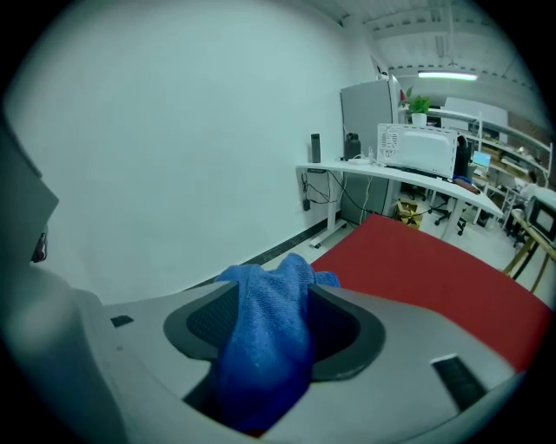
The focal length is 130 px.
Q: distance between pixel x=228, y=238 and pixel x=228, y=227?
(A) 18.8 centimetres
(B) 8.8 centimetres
(B) 8.8 centimetres
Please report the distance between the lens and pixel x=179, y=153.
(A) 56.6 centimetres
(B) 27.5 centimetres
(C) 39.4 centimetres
(A) 56.6 centimetres
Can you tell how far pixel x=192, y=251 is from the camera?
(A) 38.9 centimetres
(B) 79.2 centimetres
(B) 79.2 centimetres
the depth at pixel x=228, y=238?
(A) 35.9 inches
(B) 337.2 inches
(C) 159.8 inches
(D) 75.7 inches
(A) 35.9 inches
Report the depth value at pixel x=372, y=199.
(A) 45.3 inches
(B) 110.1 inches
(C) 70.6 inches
(A) 45.3 inches
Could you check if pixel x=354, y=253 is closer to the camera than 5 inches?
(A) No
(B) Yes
(A) No
